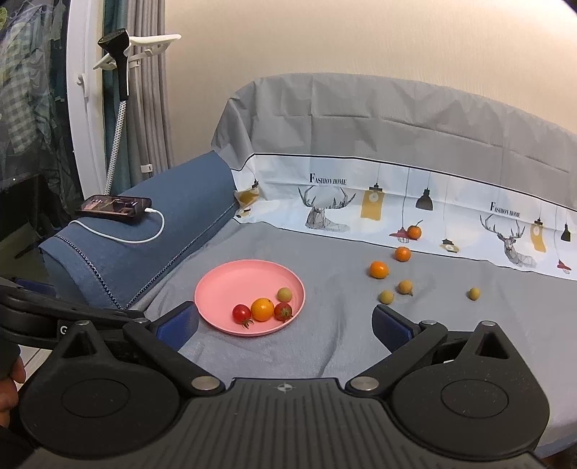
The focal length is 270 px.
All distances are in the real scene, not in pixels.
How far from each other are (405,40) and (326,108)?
0.428 metres

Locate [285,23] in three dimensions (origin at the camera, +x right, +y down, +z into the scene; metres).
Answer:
(-0.004, -0.813, 0.766)

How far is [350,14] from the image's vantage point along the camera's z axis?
688 mm

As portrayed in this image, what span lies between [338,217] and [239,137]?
38.9cm

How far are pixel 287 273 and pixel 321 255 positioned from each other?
0.128 m

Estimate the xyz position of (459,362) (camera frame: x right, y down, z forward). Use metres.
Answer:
(0.048, 0.033, 0.058)

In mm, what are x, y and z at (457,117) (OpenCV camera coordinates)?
(523, -380, 639)

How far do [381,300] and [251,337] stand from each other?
25.1 centimetres

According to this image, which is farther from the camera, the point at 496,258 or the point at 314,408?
the point at 496,258

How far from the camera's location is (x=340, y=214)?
780 mm

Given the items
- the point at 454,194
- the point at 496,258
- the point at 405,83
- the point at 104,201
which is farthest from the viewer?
the point at 454,194

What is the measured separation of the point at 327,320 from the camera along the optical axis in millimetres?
448

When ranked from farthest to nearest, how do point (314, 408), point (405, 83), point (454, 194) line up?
point (454, 194) → point (405, 83) → point (314, 408)

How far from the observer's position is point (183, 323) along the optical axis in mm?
113

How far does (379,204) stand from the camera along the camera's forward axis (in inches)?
30.80

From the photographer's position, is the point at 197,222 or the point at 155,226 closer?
the point at 155,226

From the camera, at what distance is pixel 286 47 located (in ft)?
2.659

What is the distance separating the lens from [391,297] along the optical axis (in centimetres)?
47.9

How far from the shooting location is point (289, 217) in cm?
77.8

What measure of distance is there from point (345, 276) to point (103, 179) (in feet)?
3.689

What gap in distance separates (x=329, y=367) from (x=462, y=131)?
2.496 ft

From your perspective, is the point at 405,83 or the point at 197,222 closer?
the point at 197,222

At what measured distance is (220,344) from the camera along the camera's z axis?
0.393m
